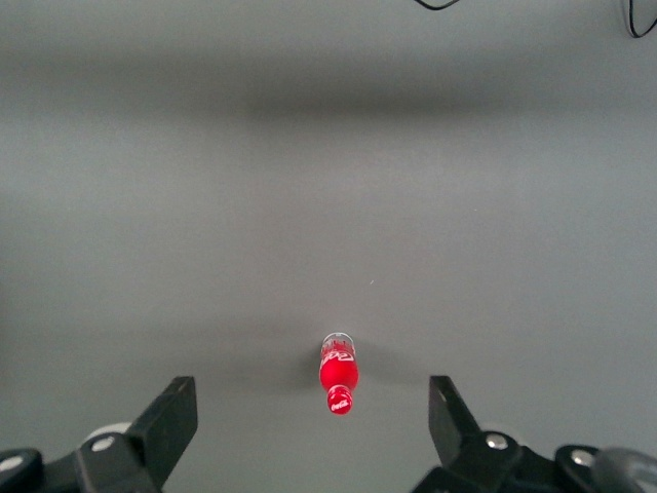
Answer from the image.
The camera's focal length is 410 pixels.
Depth estimate for pixel (x=241, y=282), please. Give it in inches. Roughly is fine.
Answer:
It's roughly 25 inches from the lens.
What's the distance from my viewpoint to pixel (x=523, y=384)? Give it in inches. Roughly is fine.
Answer:
25 inches or so.
is there a bottle here
Answer:
yes
